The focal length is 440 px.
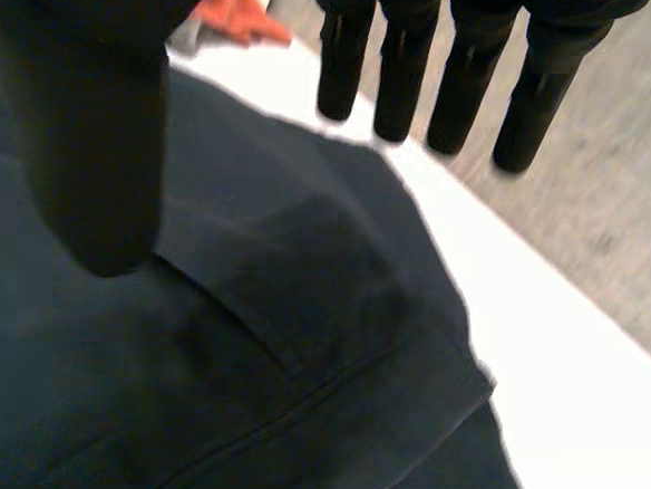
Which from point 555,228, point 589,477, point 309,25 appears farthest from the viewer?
point 309,25

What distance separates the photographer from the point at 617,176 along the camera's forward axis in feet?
1.832

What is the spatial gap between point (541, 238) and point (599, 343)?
0.173 m

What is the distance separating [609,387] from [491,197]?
31.3cm

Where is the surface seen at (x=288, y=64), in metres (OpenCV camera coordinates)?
(-0.057, -0.277, 0.678)

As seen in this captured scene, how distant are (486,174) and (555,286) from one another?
0.656 ft

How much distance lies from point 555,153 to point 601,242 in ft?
0.446

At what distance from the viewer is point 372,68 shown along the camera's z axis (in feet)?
2.545

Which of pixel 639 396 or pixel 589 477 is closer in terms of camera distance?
pixel 589 477

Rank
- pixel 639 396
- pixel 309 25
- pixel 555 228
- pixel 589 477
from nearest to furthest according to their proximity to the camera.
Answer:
pixel 589 477, pixel 639 396, pixel 555 228, pixel 309 25

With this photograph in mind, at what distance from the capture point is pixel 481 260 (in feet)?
1.747

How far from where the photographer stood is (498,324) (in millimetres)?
454

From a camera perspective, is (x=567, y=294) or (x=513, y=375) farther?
(x=567, y=294)

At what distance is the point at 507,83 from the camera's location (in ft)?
2.071

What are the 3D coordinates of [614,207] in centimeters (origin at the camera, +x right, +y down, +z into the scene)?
(37.8, -4.9, 56.3)

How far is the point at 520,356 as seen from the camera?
430mm

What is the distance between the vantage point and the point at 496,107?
651 mm

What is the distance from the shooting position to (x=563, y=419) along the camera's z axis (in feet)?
1.301

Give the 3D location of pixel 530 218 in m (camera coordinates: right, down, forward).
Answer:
(0.300, -0.038, 0.636)

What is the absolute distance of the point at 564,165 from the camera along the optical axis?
1.957 feet

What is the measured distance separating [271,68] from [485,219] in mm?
375

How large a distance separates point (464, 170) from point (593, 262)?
0.229 metres

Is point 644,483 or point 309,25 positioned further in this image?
point 309,25
